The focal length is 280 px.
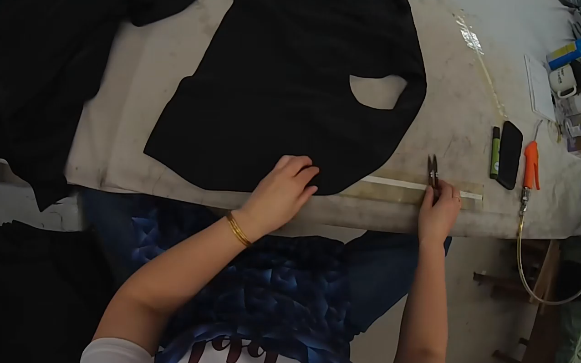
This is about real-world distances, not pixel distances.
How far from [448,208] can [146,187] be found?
518 millimetres

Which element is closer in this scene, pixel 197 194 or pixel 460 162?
pixel 197 194

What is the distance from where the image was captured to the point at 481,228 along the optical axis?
0.521 metres

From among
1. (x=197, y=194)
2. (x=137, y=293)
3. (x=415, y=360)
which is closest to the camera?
(x=137, y=293)

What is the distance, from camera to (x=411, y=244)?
1.754 ft

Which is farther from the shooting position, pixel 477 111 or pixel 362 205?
pixel 477 111

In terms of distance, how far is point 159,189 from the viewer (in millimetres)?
433

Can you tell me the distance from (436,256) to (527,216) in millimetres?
388

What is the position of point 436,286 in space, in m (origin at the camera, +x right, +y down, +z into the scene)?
(0.234, 0.175, 0.389)

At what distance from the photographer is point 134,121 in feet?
1.396

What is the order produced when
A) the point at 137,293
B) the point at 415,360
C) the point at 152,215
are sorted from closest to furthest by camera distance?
the point at 137,293 < the point at 415,360 < the point at 152,215

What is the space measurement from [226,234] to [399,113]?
37.5cm

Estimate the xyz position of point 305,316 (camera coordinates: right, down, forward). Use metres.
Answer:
(0.021, 0.218, 0.412)

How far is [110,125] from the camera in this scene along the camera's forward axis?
415mm

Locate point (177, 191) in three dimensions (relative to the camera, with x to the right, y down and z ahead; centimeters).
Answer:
(-18.8, 1.9, 43.8)

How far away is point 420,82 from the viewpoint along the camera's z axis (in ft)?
1.621

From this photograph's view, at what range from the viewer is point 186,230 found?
0.512 meters

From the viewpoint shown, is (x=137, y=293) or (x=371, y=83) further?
(x=371, y=83)

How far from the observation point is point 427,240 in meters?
0.423

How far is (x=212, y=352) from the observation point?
21.9 cm

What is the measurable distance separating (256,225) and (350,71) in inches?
12.75

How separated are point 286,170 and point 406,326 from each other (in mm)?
319

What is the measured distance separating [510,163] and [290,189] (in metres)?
0.549
